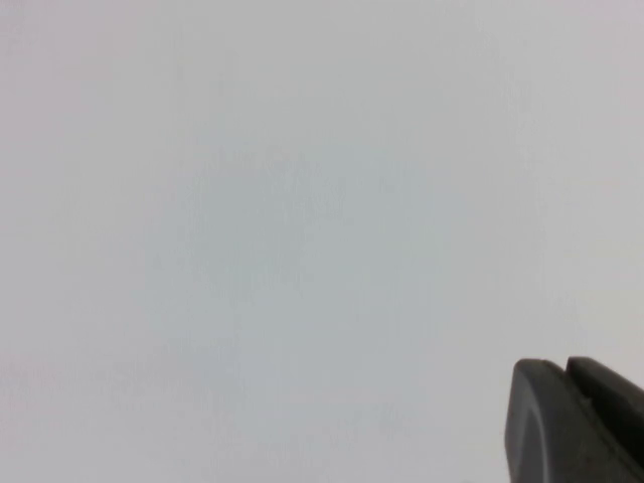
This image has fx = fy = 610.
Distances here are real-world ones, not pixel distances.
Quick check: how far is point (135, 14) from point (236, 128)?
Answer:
9.5 centimeters.
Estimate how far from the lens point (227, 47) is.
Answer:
39.3 centimeters.
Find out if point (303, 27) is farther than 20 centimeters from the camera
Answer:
Yes.
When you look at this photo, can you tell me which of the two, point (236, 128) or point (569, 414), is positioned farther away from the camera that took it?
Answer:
Point (236, 128).
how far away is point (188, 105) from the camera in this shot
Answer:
39.7 centimeters.
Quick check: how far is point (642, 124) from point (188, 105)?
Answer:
29.1 centimeters.
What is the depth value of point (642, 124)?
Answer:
39.0 centimeters.
